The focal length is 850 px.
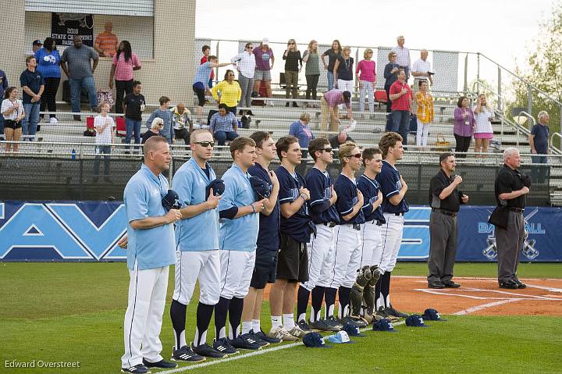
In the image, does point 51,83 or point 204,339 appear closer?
point 204,339

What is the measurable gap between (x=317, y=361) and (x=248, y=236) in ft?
4.88

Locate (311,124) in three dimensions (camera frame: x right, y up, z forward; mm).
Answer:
(946, 1916, 26094)

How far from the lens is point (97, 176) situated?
18953 mm

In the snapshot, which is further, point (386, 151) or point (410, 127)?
point (410, 127)

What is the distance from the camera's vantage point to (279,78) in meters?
27.5

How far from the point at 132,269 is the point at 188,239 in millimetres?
758

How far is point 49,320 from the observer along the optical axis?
36.5ft

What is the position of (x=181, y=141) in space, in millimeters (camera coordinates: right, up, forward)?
(-2701, 1229, 23078)

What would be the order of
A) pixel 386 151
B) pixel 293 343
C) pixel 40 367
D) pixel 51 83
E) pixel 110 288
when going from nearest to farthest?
1. pixel 40 367
2. pixel 293 343
3. pixel 386 151
4. pixel 110 288
5. pixel 51 83

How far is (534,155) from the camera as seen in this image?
21859 mm

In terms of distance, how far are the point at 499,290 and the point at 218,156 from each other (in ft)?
27.3

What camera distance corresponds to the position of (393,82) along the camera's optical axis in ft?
85.7

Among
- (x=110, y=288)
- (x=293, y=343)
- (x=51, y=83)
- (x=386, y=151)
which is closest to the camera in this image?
(x=293, y=343)

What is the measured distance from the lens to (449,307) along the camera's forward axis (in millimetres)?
12953

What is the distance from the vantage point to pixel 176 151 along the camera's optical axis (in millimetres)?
20438

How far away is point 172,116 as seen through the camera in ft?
72.2

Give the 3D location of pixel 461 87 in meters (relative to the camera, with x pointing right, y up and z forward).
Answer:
(6.21, 3.40, 29.20)

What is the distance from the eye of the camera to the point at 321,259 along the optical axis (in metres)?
10.4

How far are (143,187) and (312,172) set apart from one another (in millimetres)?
3137

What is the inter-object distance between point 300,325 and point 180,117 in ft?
42.5

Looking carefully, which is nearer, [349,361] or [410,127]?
[349,361]

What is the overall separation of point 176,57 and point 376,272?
1797 centimetres
